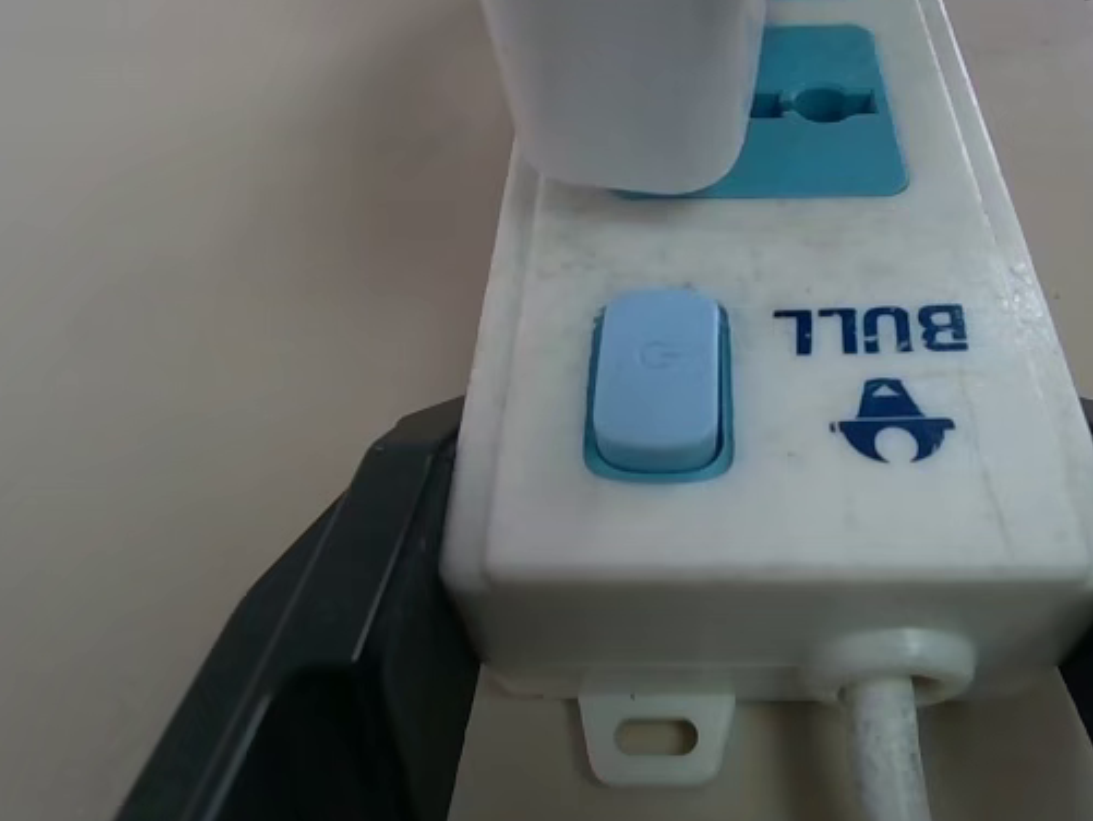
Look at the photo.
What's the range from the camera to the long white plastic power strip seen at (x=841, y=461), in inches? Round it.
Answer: ~3 inches
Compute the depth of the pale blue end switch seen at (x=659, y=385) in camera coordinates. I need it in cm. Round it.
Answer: ~8 centimetres
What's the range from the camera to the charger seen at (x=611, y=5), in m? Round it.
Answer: ~0.07 metres
